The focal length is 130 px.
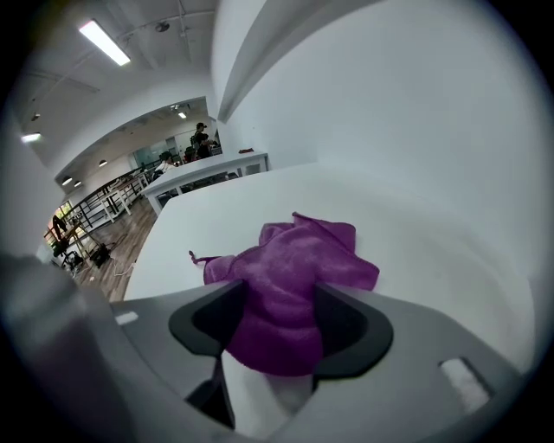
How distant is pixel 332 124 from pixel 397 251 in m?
0.445

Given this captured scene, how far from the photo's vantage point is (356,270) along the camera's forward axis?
10.6 centimetres

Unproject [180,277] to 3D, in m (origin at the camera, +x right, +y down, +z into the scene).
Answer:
(-0.124, 0.075, 0.134)

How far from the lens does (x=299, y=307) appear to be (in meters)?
0.083

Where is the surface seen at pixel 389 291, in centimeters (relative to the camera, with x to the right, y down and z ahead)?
(11.3, 7.5, 9.8)

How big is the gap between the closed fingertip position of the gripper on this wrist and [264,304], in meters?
0.024

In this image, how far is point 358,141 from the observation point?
324 millimetres

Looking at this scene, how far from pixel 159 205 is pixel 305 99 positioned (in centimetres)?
110.8

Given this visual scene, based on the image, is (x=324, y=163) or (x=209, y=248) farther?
(x=324, y=163)

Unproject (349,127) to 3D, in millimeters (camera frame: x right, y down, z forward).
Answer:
(220, -282, 331)

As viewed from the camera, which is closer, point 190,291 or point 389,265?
point 190,291

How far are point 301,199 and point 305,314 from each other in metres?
0.217

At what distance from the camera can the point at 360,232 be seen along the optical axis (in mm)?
172

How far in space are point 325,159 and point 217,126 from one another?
10.037ft

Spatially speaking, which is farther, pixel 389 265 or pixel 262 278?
pixel 389 265

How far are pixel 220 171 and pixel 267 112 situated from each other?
535 mm

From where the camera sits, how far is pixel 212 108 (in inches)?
85.07

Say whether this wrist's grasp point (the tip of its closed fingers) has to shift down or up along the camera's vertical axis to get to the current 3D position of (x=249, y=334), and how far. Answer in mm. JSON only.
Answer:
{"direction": "down", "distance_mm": 33}

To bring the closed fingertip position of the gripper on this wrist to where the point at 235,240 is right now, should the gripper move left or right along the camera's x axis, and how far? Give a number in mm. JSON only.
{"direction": "left", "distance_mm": 55}

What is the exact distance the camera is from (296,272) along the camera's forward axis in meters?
0.097

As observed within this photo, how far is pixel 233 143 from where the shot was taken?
201.5 centimetres

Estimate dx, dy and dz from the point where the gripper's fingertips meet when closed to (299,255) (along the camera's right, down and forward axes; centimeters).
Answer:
(2.4, -2.1, 0.0)

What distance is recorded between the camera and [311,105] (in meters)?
0.423

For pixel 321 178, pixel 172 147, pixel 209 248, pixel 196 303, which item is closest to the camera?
pixel 196 303

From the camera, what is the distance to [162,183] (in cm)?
69.6

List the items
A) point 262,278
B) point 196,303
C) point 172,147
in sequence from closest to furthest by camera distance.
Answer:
point 196,303 → point 262,278 → point 172,147

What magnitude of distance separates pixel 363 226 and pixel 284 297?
0.165 m
